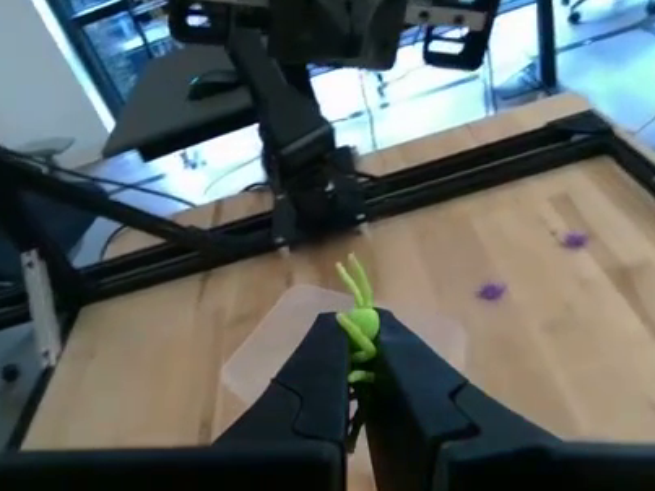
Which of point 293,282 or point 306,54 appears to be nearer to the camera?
point 306,54

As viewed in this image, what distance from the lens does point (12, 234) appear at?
2.139ft

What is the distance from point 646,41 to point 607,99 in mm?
588

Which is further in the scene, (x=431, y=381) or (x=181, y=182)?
(x=181, y=182)

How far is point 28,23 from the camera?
3.011 m

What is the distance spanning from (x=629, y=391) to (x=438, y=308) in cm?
18.2

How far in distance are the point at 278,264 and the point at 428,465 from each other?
61.6 cm

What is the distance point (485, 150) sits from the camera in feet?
2.320

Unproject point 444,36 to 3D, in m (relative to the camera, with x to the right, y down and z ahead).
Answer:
(0.070, -0.125, 0.316)

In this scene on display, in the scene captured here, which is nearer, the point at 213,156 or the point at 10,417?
the point at 10,417

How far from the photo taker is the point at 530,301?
1.673 feet

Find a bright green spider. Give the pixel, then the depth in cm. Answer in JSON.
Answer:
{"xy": [355, 327], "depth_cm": 9.7}

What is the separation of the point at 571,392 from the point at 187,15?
0.392m

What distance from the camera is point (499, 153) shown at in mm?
700

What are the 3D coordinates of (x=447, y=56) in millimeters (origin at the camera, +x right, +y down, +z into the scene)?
(73, -114, 321)

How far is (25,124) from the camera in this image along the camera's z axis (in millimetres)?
3193

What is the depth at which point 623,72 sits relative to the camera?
250.0 centimetres

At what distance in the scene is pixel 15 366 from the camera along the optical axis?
2.047 meters
